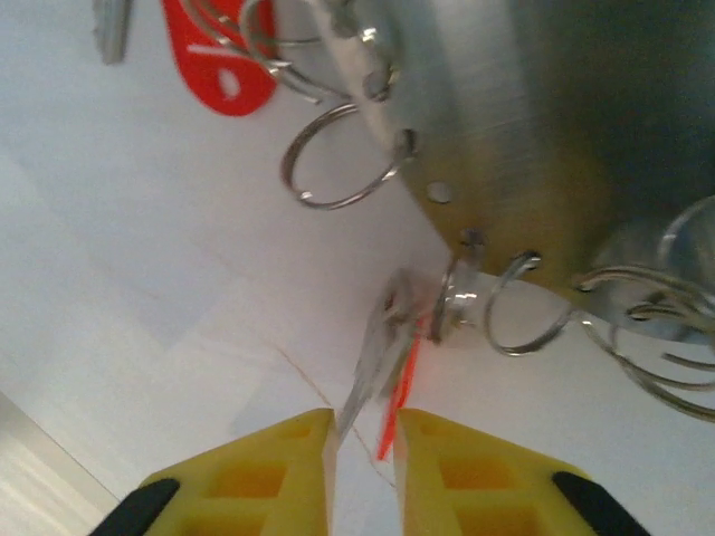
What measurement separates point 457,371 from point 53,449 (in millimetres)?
385

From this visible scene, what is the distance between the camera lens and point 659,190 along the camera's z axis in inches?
2.51

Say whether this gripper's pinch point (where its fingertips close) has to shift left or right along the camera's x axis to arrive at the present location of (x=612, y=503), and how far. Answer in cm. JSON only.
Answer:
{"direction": "right", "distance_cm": 3.1}

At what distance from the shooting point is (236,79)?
0.083m

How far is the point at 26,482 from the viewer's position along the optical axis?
336 mm

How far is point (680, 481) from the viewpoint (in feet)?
0.340

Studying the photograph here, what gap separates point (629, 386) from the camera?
93 millimetres

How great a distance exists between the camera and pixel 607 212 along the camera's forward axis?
6.9 cm

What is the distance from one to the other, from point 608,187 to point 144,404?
0.215 metres

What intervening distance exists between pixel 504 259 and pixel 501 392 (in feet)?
0.144

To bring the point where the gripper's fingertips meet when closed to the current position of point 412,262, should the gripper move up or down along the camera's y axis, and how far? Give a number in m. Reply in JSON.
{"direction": "up", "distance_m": 0.036}

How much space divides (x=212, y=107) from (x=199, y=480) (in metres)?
0.068

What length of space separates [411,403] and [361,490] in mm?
70

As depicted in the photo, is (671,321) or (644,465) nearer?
(671,321)

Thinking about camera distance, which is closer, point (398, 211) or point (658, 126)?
point (658, 126)

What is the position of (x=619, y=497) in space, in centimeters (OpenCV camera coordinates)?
(7.0, 6.1, 11.6)

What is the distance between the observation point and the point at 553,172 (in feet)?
0.224

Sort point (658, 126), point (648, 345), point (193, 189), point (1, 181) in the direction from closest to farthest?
point (658, 126), point (648, 345), point (193, 189), point (1, 181)

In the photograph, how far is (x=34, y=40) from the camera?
0.099 meters

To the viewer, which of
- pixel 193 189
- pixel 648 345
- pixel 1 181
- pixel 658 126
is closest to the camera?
pixel 658 126

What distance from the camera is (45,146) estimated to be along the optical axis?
12.1 cm

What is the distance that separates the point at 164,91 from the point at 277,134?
0.091ft

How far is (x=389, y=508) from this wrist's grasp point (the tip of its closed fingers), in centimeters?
10.1

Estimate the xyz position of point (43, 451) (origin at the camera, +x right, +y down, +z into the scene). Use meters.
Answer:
(-0.252, 0.147, 0.347)

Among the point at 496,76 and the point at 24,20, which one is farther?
the point at 24,20

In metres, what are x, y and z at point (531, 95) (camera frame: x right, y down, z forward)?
(0.025, -0.025, 0.063)

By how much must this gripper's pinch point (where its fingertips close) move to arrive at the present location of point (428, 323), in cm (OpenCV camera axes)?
(1.5, -2.2, 0.8)
